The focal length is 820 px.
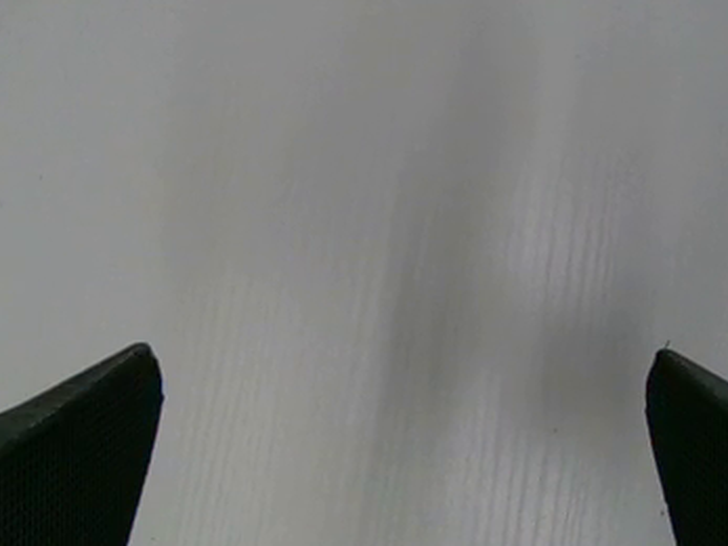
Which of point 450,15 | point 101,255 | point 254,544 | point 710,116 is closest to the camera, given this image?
point 710,116

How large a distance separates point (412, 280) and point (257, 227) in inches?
2.28

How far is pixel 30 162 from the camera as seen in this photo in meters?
0.315

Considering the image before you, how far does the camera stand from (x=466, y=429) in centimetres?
25.9

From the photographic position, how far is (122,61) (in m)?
0.302

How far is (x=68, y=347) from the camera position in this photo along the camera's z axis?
1.013 ft

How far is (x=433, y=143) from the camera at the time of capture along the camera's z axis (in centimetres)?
26.4

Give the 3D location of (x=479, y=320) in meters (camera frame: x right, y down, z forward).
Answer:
(0.037, 0.015, 0.258)

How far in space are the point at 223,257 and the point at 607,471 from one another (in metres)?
0.145

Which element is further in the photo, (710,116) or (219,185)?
(219,185)

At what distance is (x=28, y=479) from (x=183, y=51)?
8.48 inches

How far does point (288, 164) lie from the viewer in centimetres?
28.0

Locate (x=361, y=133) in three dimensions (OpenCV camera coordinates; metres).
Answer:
(0.000, -0.046, 0.272)

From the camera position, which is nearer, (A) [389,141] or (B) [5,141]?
(A) [389,141]

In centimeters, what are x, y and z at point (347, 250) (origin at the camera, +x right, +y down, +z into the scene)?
(-0.5, -0.7, 27.3)

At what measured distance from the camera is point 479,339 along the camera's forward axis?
0.847 ft

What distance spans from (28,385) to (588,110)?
22.5 centimetres

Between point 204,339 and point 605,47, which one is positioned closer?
point 605,47

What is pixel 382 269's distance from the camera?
0.269m

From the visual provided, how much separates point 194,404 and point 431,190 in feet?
0.368

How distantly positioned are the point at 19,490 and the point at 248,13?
215mm

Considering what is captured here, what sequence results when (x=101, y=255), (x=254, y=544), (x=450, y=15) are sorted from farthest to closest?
(x=101, y=255)
(x=254, y=544)
(x=450, y=15)

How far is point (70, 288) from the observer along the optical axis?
30.9 cm
